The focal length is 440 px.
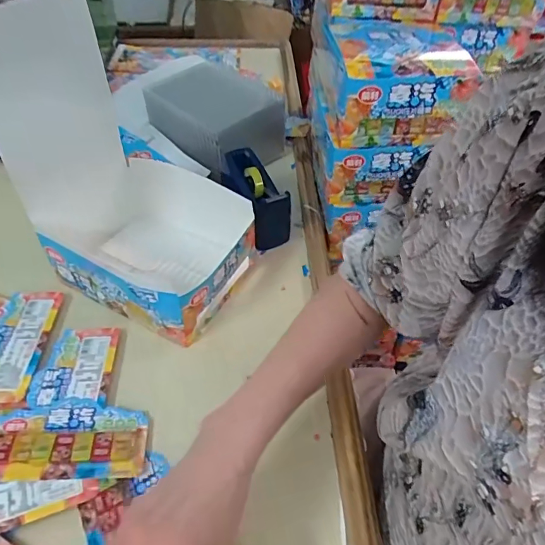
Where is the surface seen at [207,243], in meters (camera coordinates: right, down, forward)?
(-0.092, -0.041, 0.623)

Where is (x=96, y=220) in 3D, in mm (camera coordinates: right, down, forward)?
(-234, -69, 585)

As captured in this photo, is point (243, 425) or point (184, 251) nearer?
point (243, 425)

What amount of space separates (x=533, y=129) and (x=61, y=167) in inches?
19.17

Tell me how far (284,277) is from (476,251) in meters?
0.361

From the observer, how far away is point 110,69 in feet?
3.317

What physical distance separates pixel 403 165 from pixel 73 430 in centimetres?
48.3

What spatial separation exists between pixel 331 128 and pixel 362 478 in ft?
1.345

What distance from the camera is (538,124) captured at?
0.734 feet

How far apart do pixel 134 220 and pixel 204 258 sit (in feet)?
0.360

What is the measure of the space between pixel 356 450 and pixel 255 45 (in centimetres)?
100.2

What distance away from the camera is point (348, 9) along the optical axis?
61.2 centimetres

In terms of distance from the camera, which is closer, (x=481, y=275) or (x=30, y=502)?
(x=481, y=275)

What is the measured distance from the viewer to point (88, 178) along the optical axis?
0.554m

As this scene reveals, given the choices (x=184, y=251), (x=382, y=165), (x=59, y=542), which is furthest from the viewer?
(x=184, y=251)

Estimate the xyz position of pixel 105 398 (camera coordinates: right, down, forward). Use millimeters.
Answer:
(-171, 129, 454)

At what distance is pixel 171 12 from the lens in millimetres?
2023

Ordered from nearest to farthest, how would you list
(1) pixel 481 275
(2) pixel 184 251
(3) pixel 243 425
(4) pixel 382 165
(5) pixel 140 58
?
(1) pixel 481 275 → (3) pixel 243 425 → (4) pixel 382 165 → (2) pixel 184 251 → (5) pixel 140 58

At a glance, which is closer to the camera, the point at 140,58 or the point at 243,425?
the point at 243,425

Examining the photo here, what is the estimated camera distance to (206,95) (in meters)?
0.761

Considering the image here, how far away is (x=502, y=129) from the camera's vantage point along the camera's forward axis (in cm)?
23.3

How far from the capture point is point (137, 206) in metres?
0.602

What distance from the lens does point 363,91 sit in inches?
19.32
